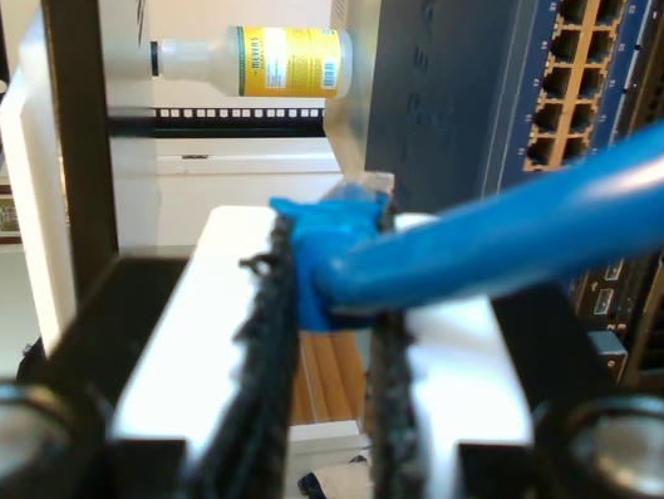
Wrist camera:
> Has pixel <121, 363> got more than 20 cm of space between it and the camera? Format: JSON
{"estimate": false}
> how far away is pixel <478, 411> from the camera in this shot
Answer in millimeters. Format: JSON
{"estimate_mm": 69}
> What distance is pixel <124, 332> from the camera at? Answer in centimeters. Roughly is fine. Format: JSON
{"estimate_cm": 8}
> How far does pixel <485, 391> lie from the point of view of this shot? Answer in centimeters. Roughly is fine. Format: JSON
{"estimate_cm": 7}
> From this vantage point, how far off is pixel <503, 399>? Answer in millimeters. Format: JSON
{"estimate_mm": 71}
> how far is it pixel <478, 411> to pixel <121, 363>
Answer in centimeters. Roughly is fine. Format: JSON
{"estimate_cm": 3}
